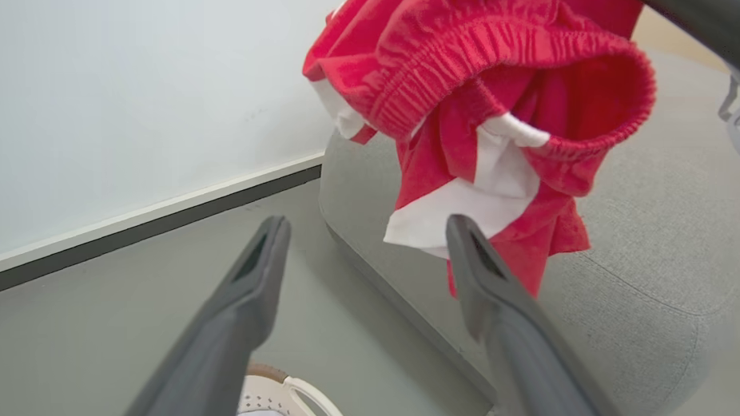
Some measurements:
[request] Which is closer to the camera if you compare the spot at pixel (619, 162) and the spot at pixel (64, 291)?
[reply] spot at pixel (619, 162)
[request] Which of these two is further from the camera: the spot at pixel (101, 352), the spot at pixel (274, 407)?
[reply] spot at pixel (101, 352)
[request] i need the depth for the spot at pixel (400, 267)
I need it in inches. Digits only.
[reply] 22.3
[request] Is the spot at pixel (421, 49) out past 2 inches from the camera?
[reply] Yes.
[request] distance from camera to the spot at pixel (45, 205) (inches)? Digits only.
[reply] 22.7
